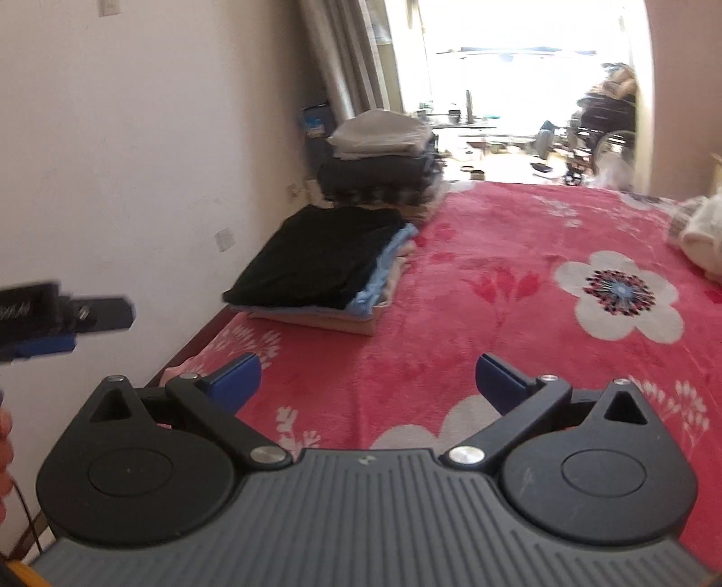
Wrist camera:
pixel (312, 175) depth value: 179 centimetres
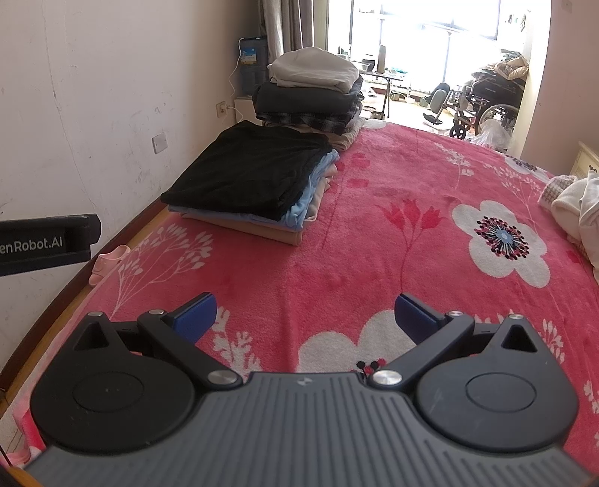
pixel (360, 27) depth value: 233 centimetres
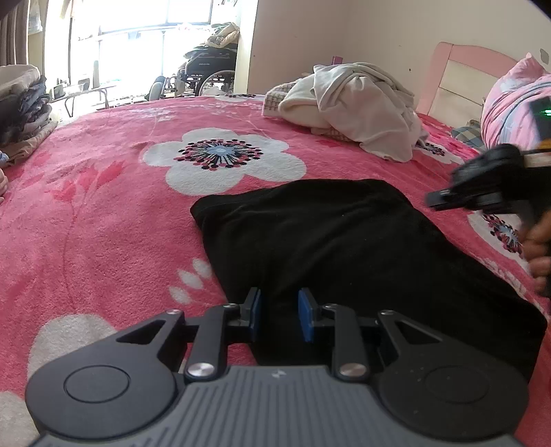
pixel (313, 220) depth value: 22 centimetres
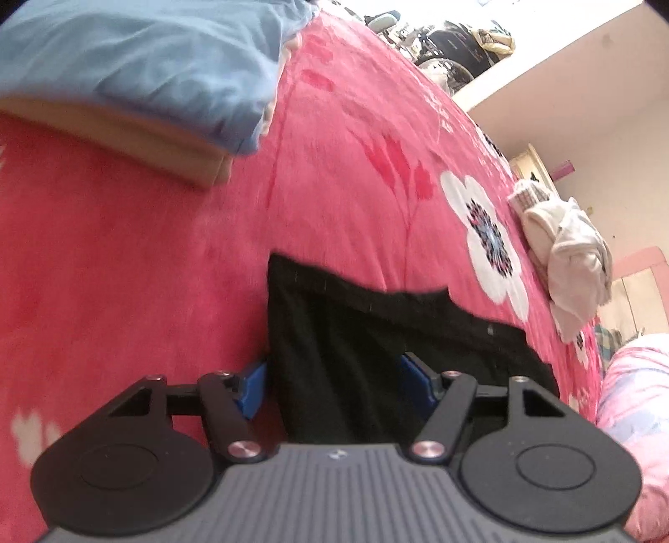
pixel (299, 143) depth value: 23 centimetres
